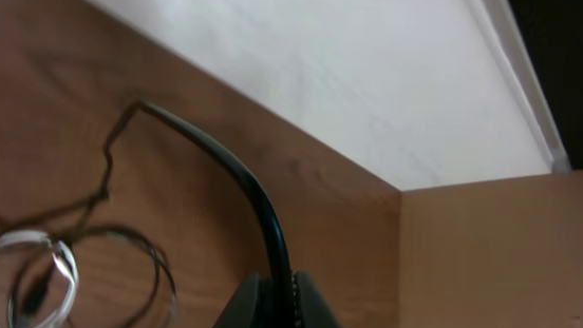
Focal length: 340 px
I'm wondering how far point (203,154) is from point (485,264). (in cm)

69.4

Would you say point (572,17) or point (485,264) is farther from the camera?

point (485,264)

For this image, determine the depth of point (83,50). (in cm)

40.6

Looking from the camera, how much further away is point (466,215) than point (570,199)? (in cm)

12.6

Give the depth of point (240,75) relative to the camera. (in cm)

54.4

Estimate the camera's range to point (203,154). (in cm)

51.5

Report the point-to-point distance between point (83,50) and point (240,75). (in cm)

21.9

